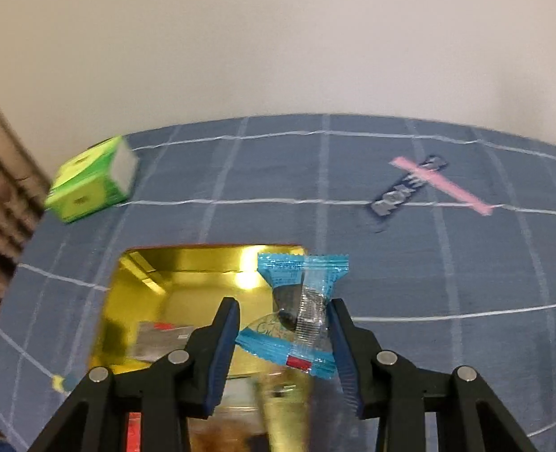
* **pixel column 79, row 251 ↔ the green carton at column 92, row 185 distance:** 9.3 cm
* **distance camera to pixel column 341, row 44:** 30.3 cm
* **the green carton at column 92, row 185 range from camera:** 31.1 cm
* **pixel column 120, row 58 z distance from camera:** 34.6 cm
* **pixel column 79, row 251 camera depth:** 30.9 cm
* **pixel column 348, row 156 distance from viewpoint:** 32.8 cm
